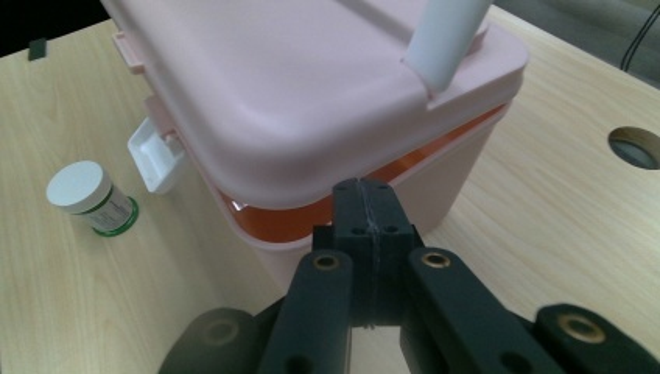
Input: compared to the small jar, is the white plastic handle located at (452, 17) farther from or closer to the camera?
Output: closer
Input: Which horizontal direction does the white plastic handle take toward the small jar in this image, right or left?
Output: left
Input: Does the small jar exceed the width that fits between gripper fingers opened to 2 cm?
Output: Yes.
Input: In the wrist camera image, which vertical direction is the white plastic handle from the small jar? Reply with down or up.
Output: up
